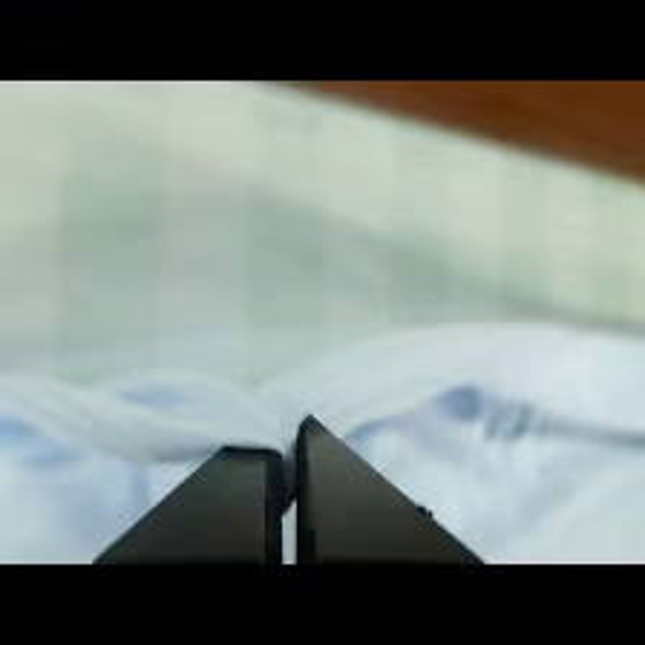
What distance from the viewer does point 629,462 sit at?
42.1cm

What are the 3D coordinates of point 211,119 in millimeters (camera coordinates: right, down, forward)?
(-37, -90, 292)

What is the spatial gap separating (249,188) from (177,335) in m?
0.072

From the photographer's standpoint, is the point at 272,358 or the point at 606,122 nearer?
the point at 272,358

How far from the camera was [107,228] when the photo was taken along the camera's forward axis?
265mm

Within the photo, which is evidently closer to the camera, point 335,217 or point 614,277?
point 335,217

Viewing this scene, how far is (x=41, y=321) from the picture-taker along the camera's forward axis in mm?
252

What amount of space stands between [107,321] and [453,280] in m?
0.178

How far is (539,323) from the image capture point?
387 mm

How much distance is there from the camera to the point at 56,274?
0.837ft

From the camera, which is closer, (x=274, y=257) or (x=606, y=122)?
(x=274, y=257)

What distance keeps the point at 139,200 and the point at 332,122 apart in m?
0.104

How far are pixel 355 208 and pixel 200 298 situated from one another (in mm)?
91

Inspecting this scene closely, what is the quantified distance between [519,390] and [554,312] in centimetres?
5.2

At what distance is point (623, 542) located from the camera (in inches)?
16.41

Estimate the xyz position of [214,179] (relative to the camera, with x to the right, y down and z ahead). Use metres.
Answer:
(-0.036, -0.064, 0.290)

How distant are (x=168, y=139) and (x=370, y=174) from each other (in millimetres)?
101

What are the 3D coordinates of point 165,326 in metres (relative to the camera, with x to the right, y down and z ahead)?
(-0.054, -0.003, 0.276)

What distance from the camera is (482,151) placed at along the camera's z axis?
37.3cm

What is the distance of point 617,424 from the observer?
41.8 centimetres

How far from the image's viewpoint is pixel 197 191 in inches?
11.24
